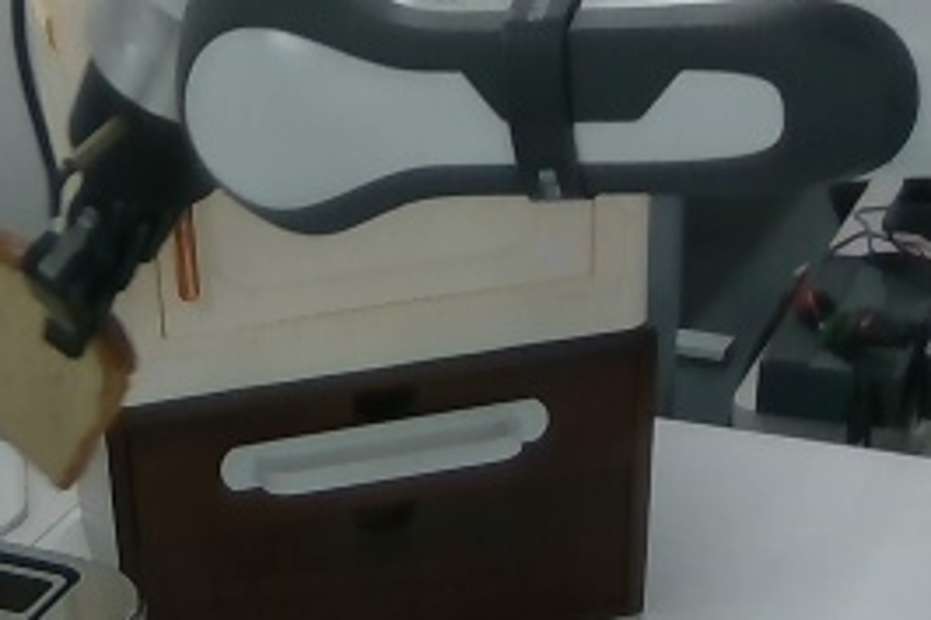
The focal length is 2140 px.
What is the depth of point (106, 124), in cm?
91.6
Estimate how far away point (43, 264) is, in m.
0.951
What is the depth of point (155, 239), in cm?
100.4
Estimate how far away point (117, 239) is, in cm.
97.0
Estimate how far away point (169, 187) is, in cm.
93.0
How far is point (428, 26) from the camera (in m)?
0.711
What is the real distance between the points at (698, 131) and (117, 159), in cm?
31.2
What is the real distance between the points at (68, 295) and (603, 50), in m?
0.337
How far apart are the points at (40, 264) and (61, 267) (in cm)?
1.0
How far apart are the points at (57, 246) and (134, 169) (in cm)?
5.3
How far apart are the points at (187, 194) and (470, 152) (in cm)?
23.7
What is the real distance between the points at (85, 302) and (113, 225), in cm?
5.0
